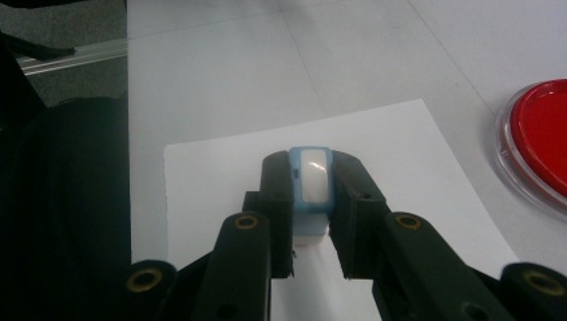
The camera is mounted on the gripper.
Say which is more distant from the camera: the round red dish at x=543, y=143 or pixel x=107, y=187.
pixel x=107, y=187
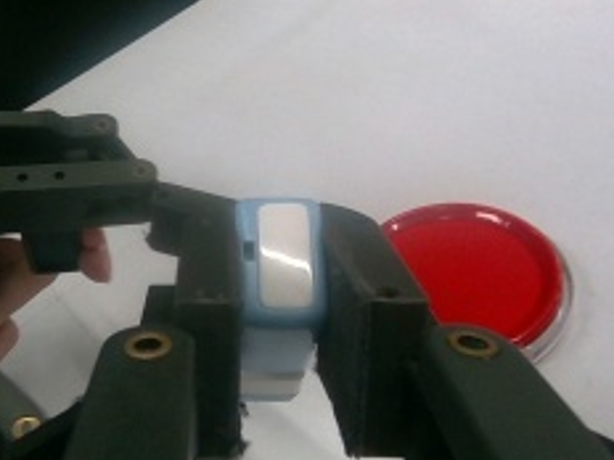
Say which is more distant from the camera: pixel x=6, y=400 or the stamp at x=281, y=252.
pixel x=6, y=400
